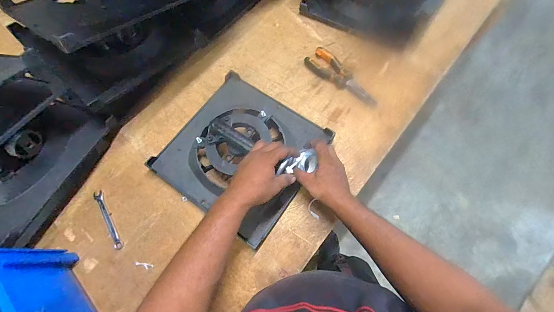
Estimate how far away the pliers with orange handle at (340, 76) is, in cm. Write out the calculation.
Edge pixels: (315, 54), (376, 104)
True size parallel to the image plane ≈ 19.5 cm
Apparent size = √((376 − 315)² + (104 − 54)²) = 79 px
Focal length ≈ 260 px
Depth = focal length × true size ÷ apparent size = 260 × 19.5 ÷ 79 = 64.2 cm
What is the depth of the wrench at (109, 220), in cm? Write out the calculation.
Edge pixels: (96, 191), (119, 249)
True size parallel to the image plane ≈ 13.1 cm
Apparent size = √((119 − 96)² + (249 − 191)²) = 62 px
Depth = focal length × true size ÷ apparent size = 260 × 13.1 ÷ 62 = 54.9 cm
